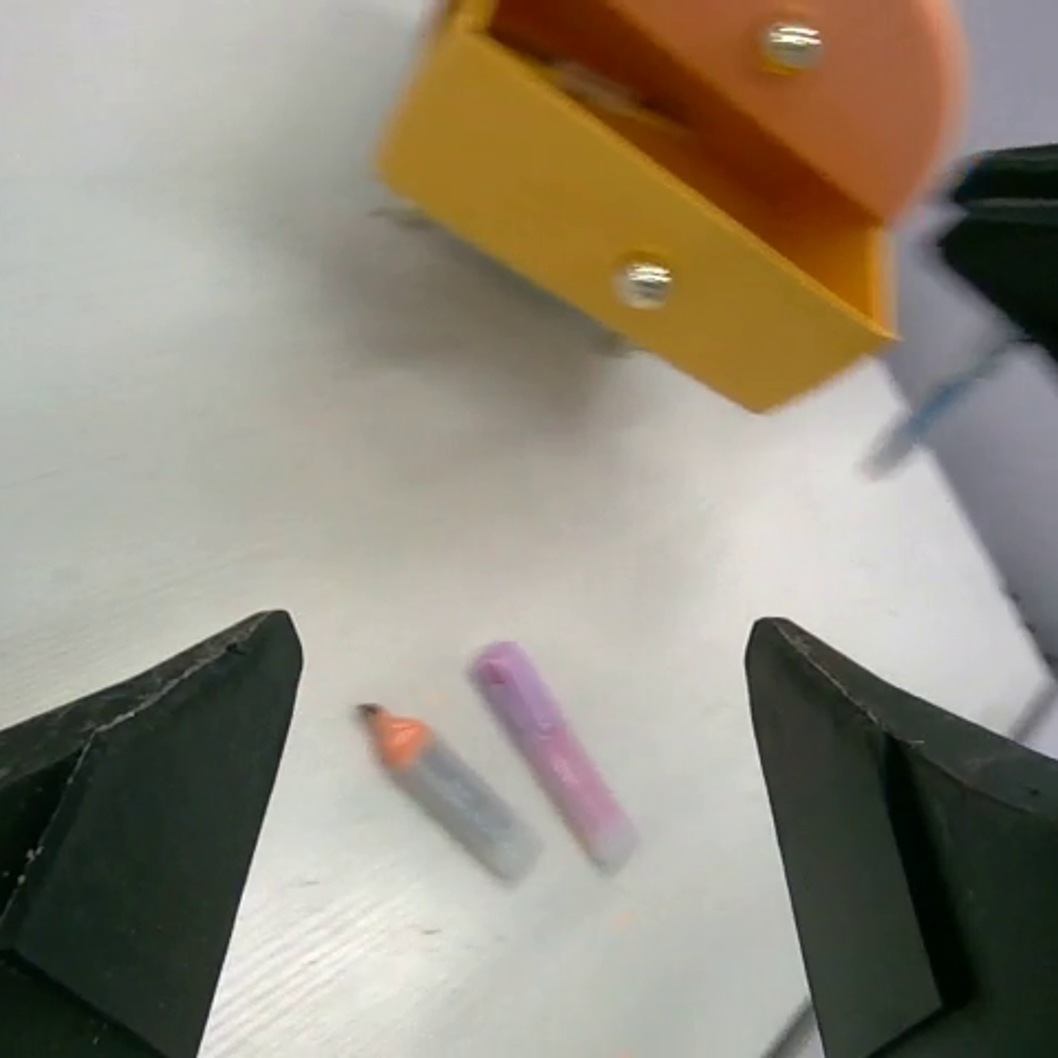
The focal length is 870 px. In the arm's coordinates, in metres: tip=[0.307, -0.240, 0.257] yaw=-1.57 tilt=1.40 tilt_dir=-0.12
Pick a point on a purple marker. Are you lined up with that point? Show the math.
Purple marker: pixel (505, 677)
Spot straight below the gripper: (188, 818)
Error right in the picture ≈ 0.123 m
Error up in the picture ≈ 0.073 m
Picture right, in the arm's axes = (cos(yaw), sin(yaw)) = (cos(-1.57), sin(-1.57)) = (0.001, -1.000)
Picture up, in the arm's axes = (-sin(yaw), cos(yaw)) = (1.000, 0.001)
Move = error right · picture right + error up · picture up = 0.123 · (0.001, -1.000) + 0.073 · (1.000, 0.001) = (0.073, -0.123) m
New position = tip + move = (0.307, -0.240) + (0.073, -0.123) = (0.380, -0.363) m
Distance to move = √(0.073² + (-0.123)²) = 0.143 m
Lined up (within 0.02 m)? 0.143 ≥ 0.02, so no
